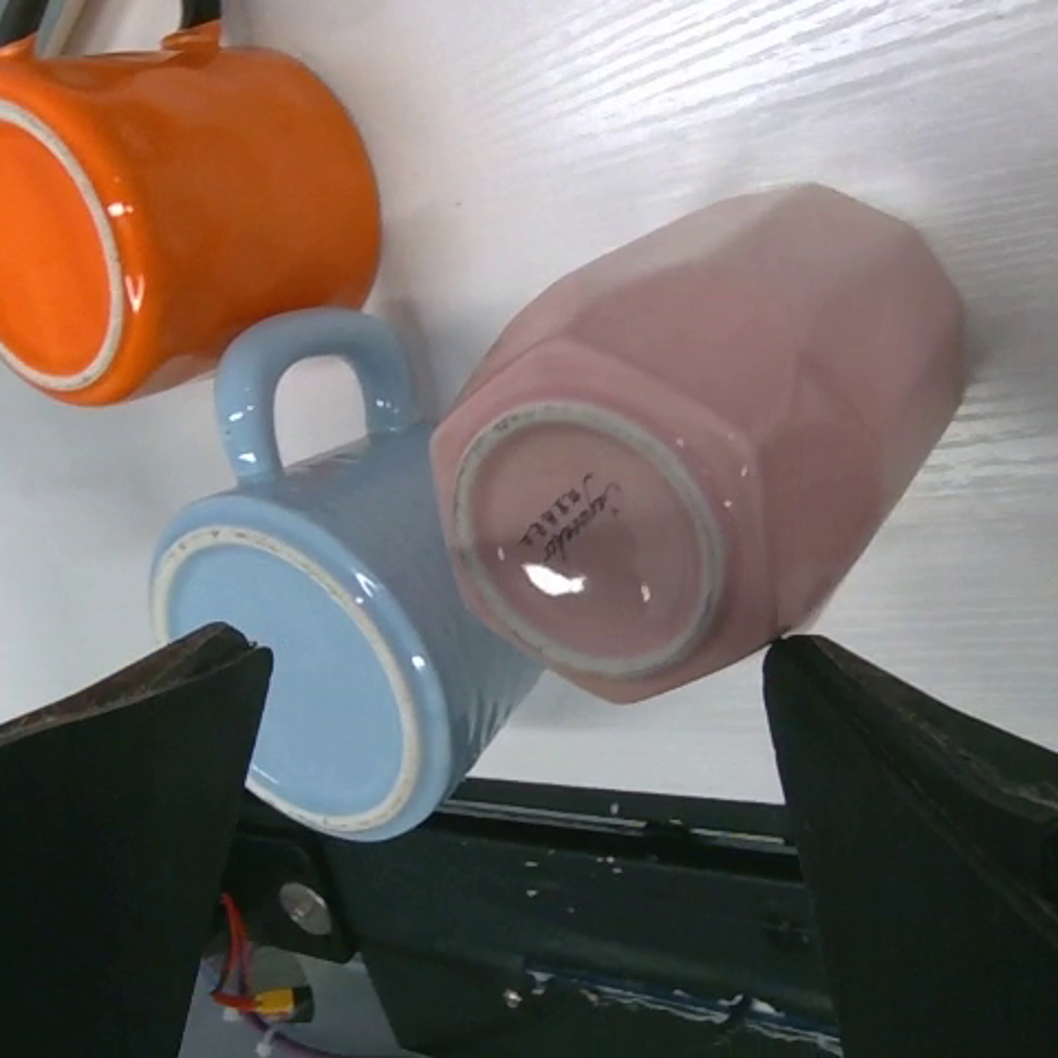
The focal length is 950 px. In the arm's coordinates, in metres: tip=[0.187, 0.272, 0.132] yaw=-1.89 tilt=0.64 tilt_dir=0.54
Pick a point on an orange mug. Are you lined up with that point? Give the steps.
Orange mug: at (155, 197)
Where the gripper would land if lowered vertically: (550, 603)
Offset right in the image ≈ -0.121 m
Offset up in the image ≈ 0.052 m
Image right, in the arm's axes = (cos(yaw), sin(yaw)) = (cos(-1.89), sin(-1.89)) = (-0.314, -0.949)
Image up, in the arm's axes = (-sin(yaw), cos(yaw)) = (0.949, -0.314)
Move = offset right × image right + offset up × image up = -0.121 × (-0.314, -0.949) + 0.052 × (0.949, -0.314) = (0.087, 0.099) m
Goal = tip + move = (0.187, 0.272) + (0.087, 0.099) = (0.274, 0.371) m
Distance to move = √(0.087² + 0.099²) = 0.132 m
Lined up (within 0.02 m)? 0.132 ≥ 0.02, so no
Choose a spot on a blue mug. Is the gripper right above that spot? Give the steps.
Blue mug: at (305, 560)
Where the gripper would land if lowered vertically: (550, 603)
Offset right in the image ≈ -0.079 m
Offset up in the image ≈ -0.027 m (measured parallel to the ground, though from here the point appears above the landing spot)
Image right, in the arm's axes = (cos(yaw), sin(yaw)) = (cos(-1.89), sin(-1.89)) = (-0.314, -0.949)
Image up, in the arm's axes = (-sin(yaw), cos(yaw)) = (0.949, -0.314)
Move = offset right × image right + offset up × image up = -0.079 × (-0.314, -0.949) + (-0.027) × (0.949, -0.314) = (-0.001, 0.083) m
Goal = tip + move = (0.187, 0.272) + (-0.001, 0.083) = (0.186, 0.355) m
Distance to move = √((-0.001)² + 0.083²) = 0.083 m
Lined up (within 0.02 m)? 0.083 ≥ 0.02, so no
